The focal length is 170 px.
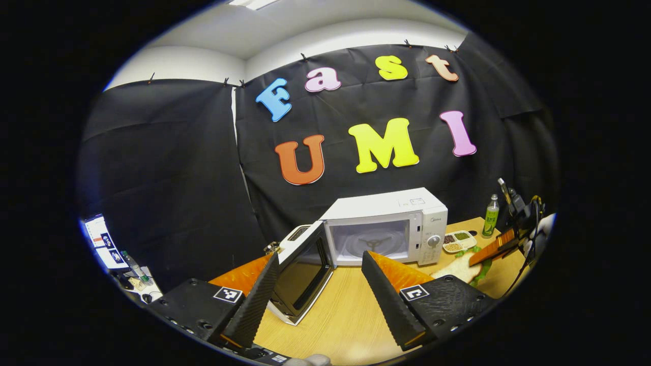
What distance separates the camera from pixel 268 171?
99.2cm

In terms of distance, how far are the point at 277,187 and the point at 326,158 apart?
366 millimetres

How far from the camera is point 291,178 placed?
974 mm

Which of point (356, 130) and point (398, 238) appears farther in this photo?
point (356, 130)

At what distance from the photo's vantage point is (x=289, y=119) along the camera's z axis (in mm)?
941

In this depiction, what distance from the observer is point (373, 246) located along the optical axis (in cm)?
59.8

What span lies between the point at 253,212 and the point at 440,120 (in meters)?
1.360

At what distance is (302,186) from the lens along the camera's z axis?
967mm

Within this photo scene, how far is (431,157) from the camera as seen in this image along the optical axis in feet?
2.469

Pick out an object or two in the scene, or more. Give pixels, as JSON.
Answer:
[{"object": "table", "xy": [346, 315]}]

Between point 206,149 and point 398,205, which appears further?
point 206,149

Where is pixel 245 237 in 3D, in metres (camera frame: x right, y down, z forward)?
(-0.521, 0.400, 0.947)

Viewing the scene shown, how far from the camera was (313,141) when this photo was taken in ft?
3.042

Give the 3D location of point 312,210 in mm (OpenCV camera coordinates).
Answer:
(-68, 172, 963)

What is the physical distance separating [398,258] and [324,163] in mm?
680

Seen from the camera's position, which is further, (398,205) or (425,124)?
(425,124)

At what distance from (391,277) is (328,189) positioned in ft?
2.777

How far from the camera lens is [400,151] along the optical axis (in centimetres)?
81.3
